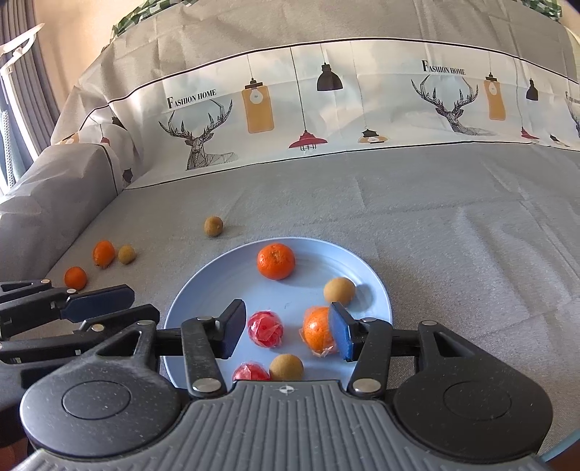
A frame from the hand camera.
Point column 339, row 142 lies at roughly 53 cm from the camera.
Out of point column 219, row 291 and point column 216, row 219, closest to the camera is point column 219, row 291.
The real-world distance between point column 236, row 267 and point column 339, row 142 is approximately 37 cm.
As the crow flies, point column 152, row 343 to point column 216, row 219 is 31 cm.
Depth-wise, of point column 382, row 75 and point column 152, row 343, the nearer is point column 152, row 343.
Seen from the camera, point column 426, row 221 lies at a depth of 31 cm.
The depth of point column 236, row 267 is 29 cm.
